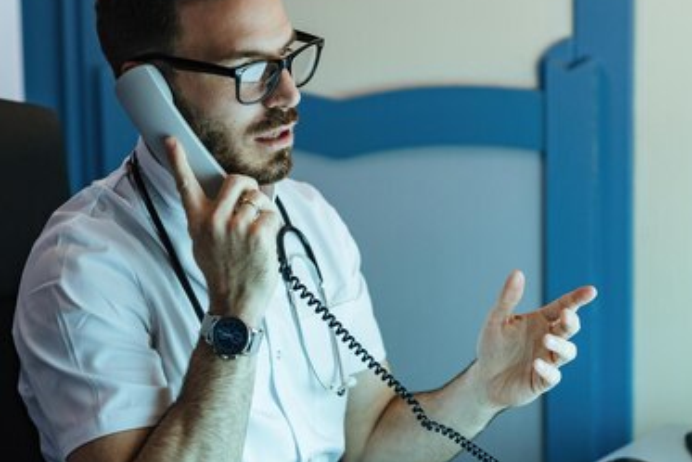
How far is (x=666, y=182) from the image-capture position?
217cm

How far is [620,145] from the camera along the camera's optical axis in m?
2.19

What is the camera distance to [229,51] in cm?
165

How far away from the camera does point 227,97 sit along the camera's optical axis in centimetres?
166

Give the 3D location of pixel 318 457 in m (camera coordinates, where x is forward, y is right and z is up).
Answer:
(1.74, -0.03, -0.27)

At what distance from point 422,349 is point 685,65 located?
61 centimetres

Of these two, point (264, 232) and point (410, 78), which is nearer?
point (264, 232)

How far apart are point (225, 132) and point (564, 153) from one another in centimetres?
71

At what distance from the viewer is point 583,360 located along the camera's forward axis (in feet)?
7.30

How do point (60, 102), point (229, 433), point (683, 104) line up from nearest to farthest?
point (229, 433) < point (683, 104) < point (60, 102)

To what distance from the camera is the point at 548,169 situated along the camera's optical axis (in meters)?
2.22

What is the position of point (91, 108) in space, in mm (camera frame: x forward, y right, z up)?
(2529, -438, 211)

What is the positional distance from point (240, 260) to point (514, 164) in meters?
0.84

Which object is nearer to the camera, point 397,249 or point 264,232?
point 264,232

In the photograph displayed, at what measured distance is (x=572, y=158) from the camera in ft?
7.24

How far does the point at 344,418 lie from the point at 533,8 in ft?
2.46

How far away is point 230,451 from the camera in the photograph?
1.48 meters

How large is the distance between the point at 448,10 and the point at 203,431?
102 cm

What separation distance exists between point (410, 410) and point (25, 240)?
20.4 inches

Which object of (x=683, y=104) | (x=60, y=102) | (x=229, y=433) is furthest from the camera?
(x=60, y=102)

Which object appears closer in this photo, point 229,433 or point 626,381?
point 229,433

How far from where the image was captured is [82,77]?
2.54 metres

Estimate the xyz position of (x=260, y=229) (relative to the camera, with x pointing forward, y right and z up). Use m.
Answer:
(1.51, -0.09, 0.00)
